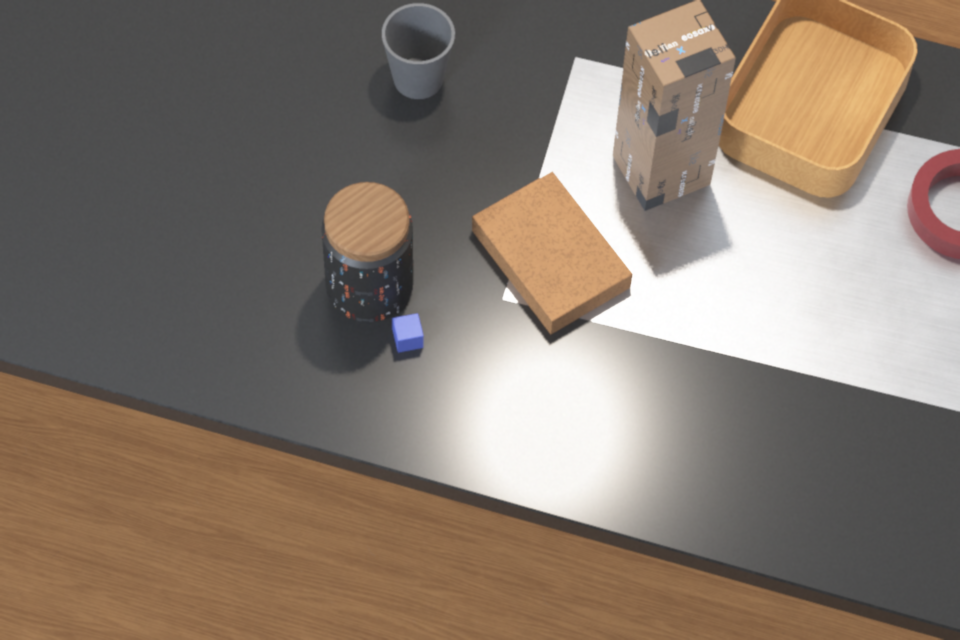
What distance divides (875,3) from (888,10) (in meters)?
0.020

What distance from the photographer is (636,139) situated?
2329 mm

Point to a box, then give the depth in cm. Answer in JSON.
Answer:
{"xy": [672, 104], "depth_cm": 223.4}

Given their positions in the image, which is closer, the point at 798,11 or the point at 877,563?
the point at 877,563

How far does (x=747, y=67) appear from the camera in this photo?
2442 millimetres

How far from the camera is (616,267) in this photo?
2331mm

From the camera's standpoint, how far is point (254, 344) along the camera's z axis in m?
2.318

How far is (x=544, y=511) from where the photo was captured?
2.247 metres

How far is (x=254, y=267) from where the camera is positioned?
2.355 metres

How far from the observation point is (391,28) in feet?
7.893

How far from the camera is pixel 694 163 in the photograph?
7.717 ft

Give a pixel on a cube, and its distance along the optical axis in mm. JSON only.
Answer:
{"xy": [408, 332], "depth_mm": 2300}

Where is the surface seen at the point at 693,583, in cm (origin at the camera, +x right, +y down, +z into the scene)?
(25.7, 31.8, 306.0)

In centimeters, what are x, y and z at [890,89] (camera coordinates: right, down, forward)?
(39.7, -22.3, 245.6)

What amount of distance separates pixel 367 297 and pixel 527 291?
0.151 meters

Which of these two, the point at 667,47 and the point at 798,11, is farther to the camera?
the point at 798,11

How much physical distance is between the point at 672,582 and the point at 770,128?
2.636 feet

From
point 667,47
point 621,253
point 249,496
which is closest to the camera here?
point 667,47

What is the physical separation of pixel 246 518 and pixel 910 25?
44.73 inches
